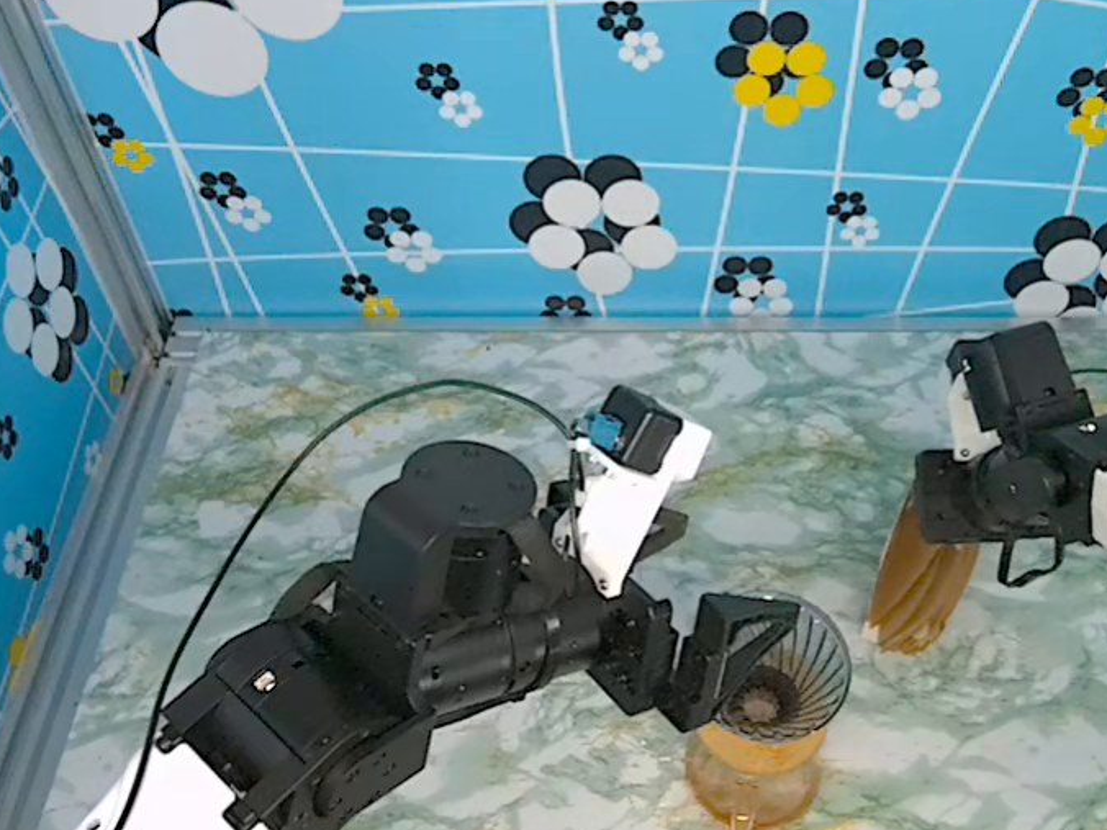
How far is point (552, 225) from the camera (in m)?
1.188
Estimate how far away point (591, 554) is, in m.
0.572
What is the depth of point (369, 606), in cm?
49.4
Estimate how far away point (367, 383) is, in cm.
119.0
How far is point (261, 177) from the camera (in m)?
1.139
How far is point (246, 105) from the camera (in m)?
1.072
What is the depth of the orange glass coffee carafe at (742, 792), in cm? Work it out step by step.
Edge pixels: (685, 775), (800, 808)
Actual size ≈ 9.1 cm
Size in pixels = √((800 − 685)² + (808 − 775)²) = 120 px
Focal length ≈ 1210 px
Distance = focal length × actual size / size in pixels = 1210 × 9.1 / 120 = 91.8 cm
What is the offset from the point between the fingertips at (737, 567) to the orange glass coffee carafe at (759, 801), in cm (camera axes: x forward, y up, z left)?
25.1, -20.4, -3.3
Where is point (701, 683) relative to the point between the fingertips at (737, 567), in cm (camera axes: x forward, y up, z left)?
-9.1, -4.4, 2.3
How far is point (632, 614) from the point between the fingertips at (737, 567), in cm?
10.7
